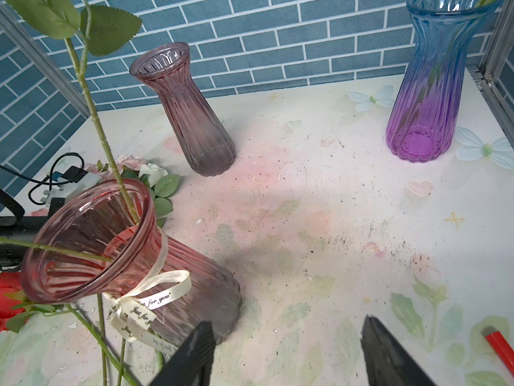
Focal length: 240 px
> If I nudge the pink vase at column 93, row 226 horizontally to decrease its separation from the gripper, does it move left or right?
right
> If someone wants to set a spoon beside the green stem at column 81, row 256 on the side opposite the gripper, which side, left or right, in the camera's view should they use?
left
> Is the right half of the image free of the green stem at column 81, row 256?
yes
